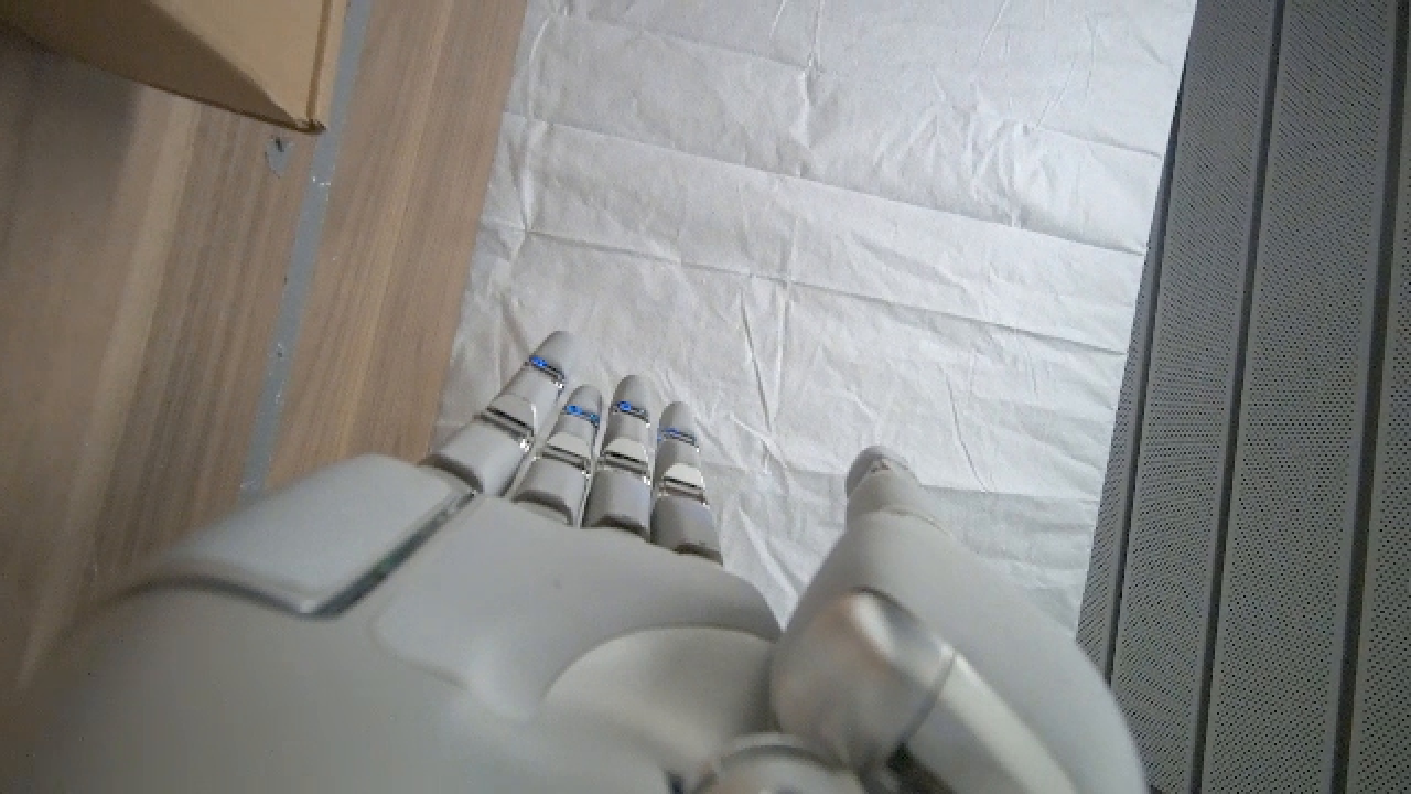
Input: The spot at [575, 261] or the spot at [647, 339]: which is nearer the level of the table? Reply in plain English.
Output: It's the spot at [575, 261].
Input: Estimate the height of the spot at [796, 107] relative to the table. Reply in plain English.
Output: Its height is 30.9 centimetres.
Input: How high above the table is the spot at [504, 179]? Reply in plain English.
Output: It's 1.5 centimetres up.
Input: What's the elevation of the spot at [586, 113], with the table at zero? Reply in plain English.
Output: It's 8.3 centimetres up.
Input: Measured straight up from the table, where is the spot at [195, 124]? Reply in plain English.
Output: Its height is 0.0 centimetres.
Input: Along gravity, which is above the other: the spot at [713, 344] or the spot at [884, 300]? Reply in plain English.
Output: The spot at [884, 300] is higher.
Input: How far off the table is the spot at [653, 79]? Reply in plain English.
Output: Its height is 14.4 centimetres.
